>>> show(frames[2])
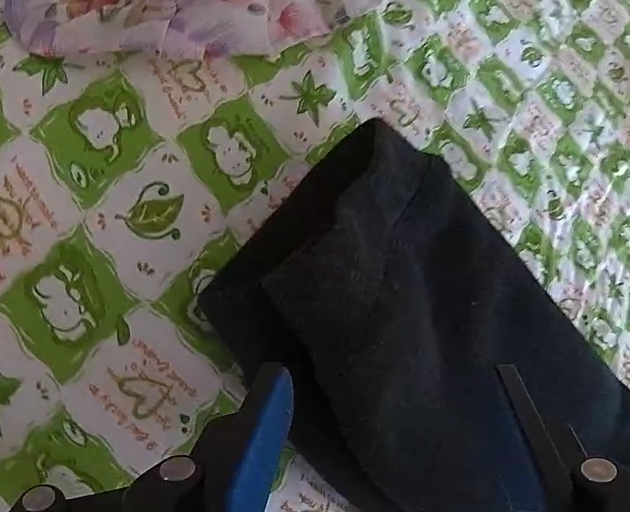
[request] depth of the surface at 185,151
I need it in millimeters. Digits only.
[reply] 194
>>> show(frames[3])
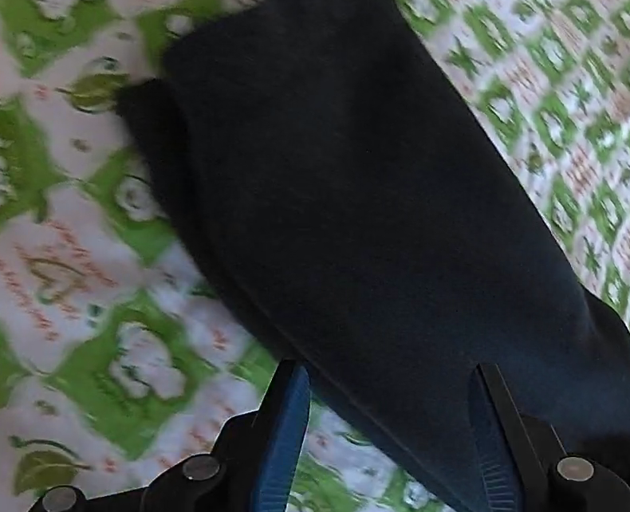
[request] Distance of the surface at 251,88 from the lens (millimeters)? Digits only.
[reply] 144
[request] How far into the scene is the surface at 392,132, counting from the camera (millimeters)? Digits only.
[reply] 178
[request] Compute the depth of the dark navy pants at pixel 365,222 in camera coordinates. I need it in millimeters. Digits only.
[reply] 170
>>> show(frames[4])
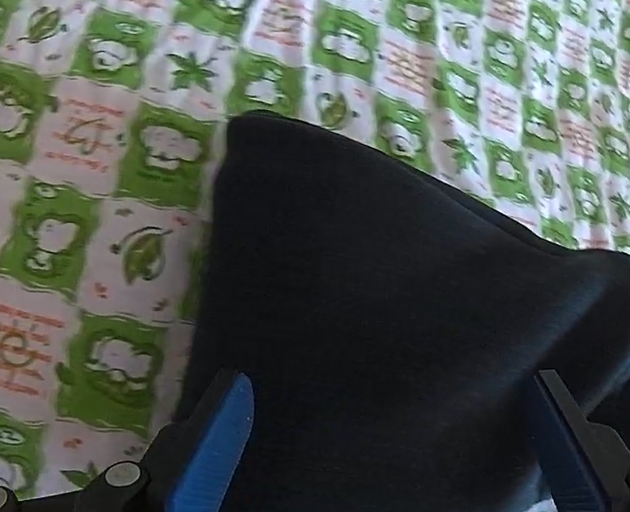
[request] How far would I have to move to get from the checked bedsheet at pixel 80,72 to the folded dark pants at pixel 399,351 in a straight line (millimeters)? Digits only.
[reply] 187
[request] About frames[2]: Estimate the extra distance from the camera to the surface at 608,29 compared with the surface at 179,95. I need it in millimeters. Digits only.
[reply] 171
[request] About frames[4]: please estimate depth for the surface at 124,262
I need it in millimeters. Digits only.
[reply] 194
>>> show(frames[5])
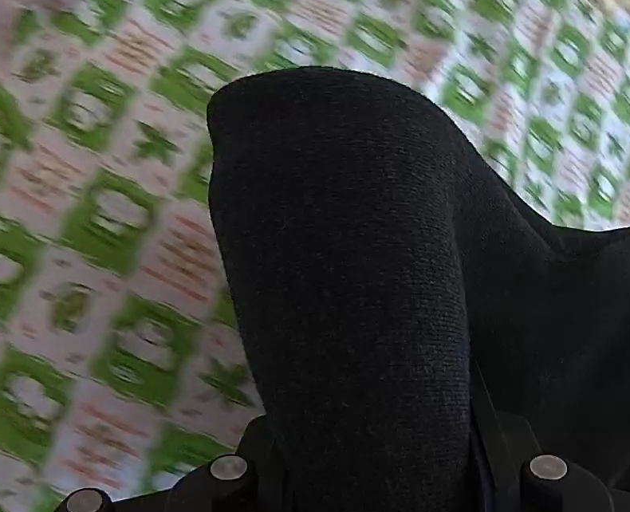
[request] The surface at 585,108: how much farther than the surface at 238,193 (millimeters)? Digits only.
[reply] 257
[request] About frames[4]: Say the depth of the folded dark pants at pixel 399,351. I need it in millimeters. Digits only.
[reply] 158
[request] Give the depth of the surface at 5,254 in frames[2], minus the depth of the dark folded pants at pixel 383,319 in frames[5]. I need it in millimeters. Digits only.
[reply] 63
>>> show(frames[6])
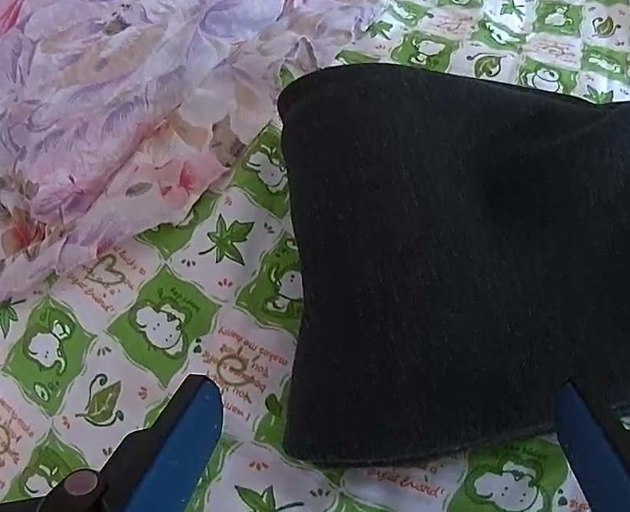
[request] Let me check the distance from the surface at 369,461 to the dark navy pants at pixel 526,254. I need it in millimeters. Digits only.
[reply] 86
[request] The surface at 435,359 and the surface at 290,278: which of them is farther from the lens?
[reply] surface at 290,278
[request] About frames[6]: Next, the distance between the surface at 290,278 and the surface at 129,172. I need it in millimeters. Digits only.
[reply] 103
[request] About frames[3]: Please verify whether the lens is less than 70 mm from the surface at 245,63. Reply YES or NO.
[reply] NO
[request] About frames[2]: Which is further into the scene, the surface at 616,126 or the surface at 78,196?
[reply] surface at 616,126
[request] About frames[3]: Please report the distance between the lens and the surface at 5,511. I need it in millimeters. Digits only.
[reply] 107
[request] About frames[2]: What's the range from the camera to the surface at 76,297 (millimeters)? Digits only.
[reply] 162
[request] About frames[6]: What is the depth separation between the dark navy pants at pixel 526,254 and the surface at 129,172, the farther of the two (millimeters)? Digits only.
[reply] 87
